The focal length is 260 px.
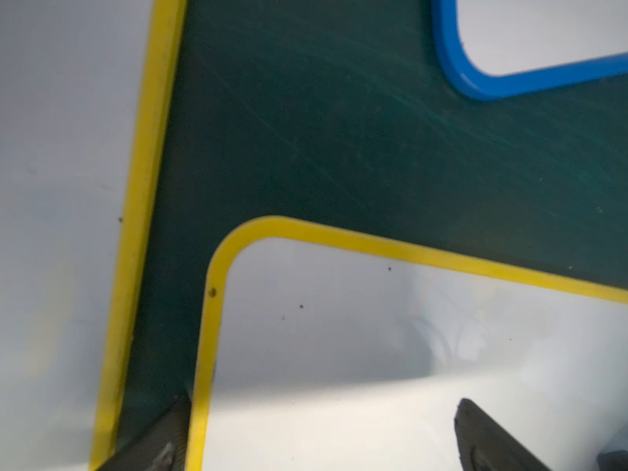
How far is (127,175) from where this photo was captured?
0.075 m

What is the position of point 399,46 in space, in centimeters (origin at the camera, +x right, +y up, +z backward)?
(2.5, 5.0, -7.8)

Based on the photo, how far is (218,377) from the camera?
0.298 ft

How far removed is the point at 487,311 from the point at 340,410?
6.9 cm

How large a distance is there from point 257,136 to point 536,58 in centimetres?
8.8

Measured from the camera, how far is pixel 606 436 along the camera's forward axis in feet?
0.423

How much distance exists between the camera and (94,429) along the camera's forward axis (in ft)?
0.286

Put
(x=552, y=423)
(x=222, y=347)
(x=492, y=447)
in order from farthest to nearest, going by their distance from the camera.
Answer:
(x=552, y=423) → (x=222, y=347) → (x=492, y=447)

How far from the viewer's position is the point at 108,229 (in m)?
0.077

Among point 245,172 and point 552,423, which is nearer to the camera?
point 245,172

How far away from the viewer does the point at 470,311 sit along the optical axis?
3.97 inches

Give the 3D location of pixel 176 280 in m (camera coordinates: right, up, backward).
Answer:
(-0.042, -0.013, -0.083)

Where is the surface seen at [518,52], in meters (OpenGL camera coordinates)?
(0.062, 0.051, -0.081)

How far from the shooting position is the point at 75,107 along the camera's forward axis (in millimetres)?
70

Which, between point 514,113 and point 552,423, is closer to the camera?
point 514,113

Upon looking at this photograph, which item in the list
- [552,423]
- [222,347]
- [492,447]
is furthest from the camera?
[552,423]

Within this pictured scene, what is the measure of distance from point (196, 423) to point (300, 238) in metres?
0.072

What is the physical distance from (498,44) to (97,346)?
0.148 metres

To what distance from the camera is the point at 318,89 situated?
7.8cm

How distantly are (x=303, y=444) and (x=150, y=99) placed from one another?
121 mm

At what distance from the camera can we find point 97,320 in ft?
0.266

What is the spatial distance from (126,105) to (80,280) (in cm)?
4.8

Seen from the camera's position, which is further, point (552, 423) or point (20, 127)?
point (552, 423)
